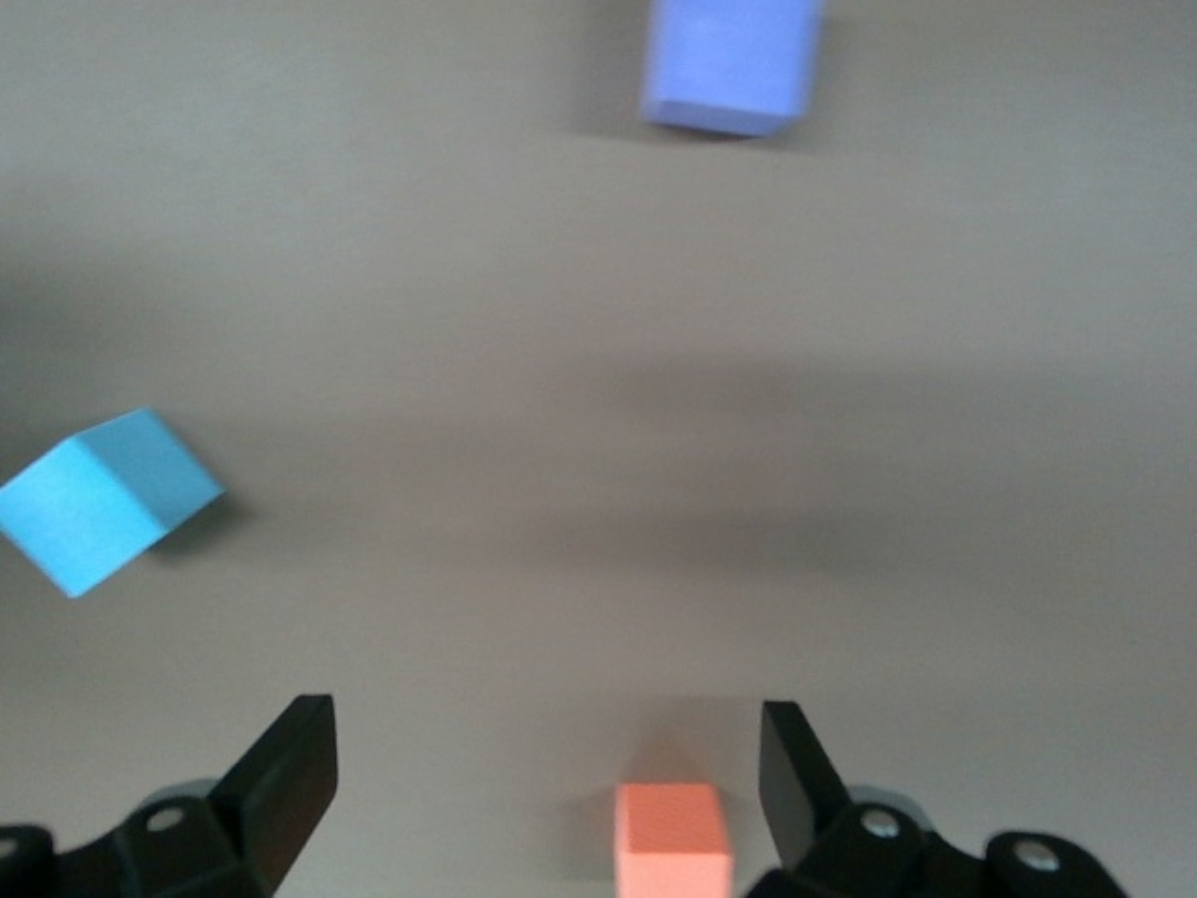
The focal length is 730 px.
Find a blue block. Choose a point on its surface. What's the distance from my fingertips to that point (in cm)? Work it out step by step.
Where the fingertips would meet: at (555, 715), depth ≈ 16.4 cm
Blue block: at (118, 485), depth ≈ 34.2 cm
Ahead = object depth - fingertip depth = 34.2 - 16.4 = 17.8 cm
Right of the fingertips ≈ -22.0 cm
Down from the fingertips ≈ -4.4 cm
Straight-line distance = sqrt(ahead^2 + right^2 + down^2) = sqrt(17.8^2 + (-22.0)^2 + (-4.4)^2) = 28.6 cm
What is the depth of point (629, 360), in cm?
39.0
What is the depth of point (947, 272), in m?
0.384
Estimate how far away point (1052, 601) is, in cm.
44.2
